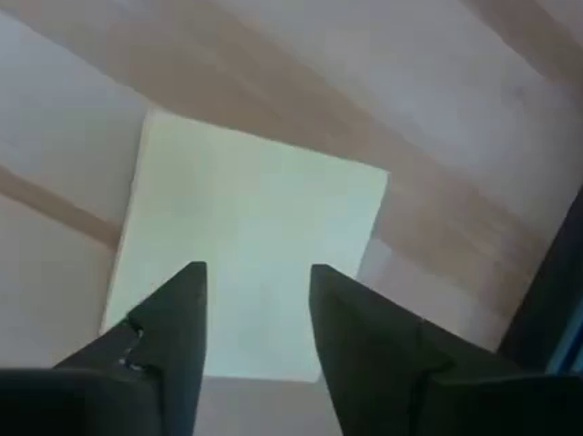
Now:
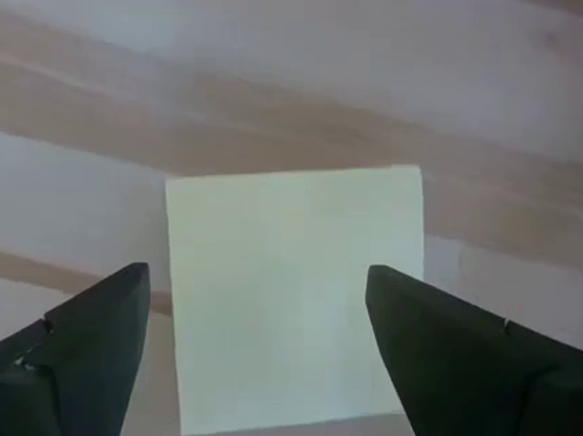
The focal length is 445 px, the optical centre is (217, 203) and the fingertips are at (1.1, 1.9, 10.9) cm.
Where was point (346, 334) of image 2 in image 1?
[279, 309]
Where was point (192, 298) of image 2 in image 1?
[143, 237]
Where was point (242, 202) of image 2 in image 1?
[219, 156]
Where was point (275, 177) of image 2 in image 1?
[263, 143]
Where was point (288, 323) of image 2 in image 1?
[230, 284]
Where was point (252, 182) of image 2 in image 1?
[234, 138]
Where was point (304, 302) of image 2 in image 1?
[251, 269]
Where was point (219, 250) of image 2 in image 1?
[184, 197]
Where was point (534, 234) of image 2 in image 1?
[444, 254]
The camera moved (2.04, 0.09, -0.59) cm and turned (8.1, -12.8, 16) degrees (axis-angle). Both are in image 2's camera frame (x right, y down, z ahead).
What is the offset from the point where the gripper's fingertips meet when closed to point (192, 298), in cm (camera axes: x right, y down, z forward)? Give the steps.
Same point in image 1: (143, 237)
Lens distortion: small
Without the rotation = (143, 237) rotated by (-8.1, 12.8, -16) degrees = (263, 306)
Parallax in x = 263 − 192 = 71 px
Pixels from centre = 263 − 217 = 46 px
Depth = (focal length × move right − pixels from centre × move ahead) ÷ parallax = (445 × 2.04 − 46 × (-0.59)) ÷ 71 = (907.8 − (-27.14)) ÷ 71 = 934.94 ÷ 71 = 13.2 cm
Right of the camera = (x − centre x) × depth ÷ focal length = (192 − 217) × 13.2 ÷ 445 = -0.7 cm
Down from the camera = (y − centre y) × depth ÷ focal length = (298 − 203) × 13.2 ÷ 445 = 2.8 cm
From the fingertips = (right, down, depth) − fingertips = (-0.7, 2.8, 13.2) − (1.1, 1.9, 10.9) = (-1.8, 0.9, 2.3) cm
Would closing now pinch that exact spot? no
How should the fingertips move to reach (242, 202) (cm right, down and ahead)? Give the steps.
Same point in image 1: (219, 156)
Lens distortion: small
Without the rotation = (219, 156) rotated by (-8.1, 12.8, -16) degrees = (314, 205)
Parallax in x = 314 − 242 = 72 px
Pixels from centre = 314 − 217 = 97 px
Depth = (focal length × move right − pixels from centre × move ahead) ÷ parallax = (445 × 2.04 − 97 × (-0.59)) ÷ 72 = (907.8 − (-57.23)) ÷ 72 = 965.03 ÷ 72 = 13.4 cm
Right of the camera = (x − centre x) × depth ÷ focal length = (242 − 217) × 13.4 ÷ 445 = 0.8 cm
Down from the camera = (y − centre y) × depth ÷ focal length = (202 − 203) × 13.4 ÷ 445 = 0.0 cm
From the fingertips = (right, down, depth) − fingertips = (0.8, 0.0, 13.4) − (1.1, 1.9, 10.9) = (-0.3, -1.9, 2.5) cm
Would closing now pinch that exact spot? no
